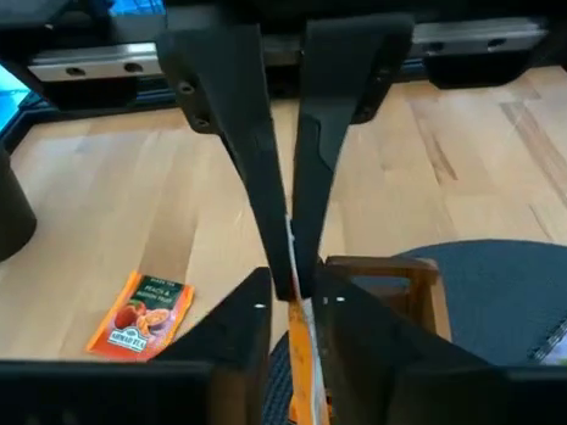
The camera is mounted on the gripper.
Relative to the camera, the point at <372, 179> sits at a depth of 401 millimetres.
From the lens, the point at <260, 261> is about 347 millimetres away.
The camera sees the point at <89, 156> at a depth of 486 millimetres.
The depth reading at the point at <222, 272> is 343 millimetres.
